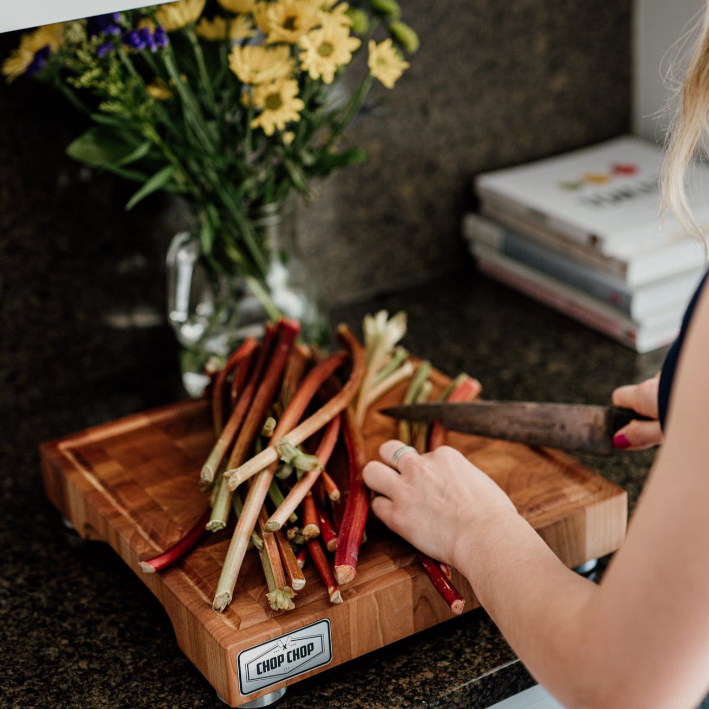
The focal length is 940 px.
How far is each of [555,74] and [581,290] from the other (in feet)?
1.39

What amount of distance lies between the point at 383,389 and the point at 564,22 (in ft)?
2.61

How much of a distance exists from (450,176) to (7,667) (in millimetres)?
1042

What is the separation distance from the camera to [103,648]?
0.88 meters

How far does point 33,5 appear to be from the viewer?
82 centimetres

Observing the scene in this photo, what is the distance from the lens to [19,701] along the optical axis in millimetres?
826

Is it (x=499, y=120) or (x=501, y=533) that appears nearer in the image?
(x=501, y=533)

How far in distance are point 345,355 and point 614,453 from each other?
0.33 meters

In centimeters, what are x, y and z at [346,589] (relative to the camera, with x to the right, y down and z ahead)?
(-1, 20, 82)

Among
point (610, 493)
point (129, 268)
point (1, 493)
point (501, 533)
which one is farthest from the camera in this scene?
point (129, 268)

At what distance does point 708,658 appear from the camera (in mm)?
561

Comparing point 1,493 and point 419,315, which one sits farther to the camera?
point 419,315

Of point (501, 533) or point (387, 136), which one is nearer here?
point (501, 533)

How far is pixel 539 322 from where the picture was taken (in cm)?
147

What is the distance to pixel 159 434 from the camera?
1.10 m

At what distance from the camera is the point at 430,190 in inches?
61.6

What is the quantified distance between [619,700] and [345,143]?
1023 mm

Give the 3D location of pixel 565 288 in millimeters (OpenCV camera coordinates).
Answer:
(328, -103, 1454)

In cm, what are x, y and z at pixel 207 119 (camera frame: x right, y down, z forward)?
(-18, -28, 112)

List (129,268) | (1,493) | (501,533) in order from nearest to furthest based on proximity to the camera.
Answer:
(501,533), (1,493), (129,268)

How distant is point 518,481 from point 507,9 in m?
0.88

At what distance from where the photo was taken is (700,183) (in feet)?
4.87

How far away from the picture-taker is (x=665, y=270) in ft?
4.35
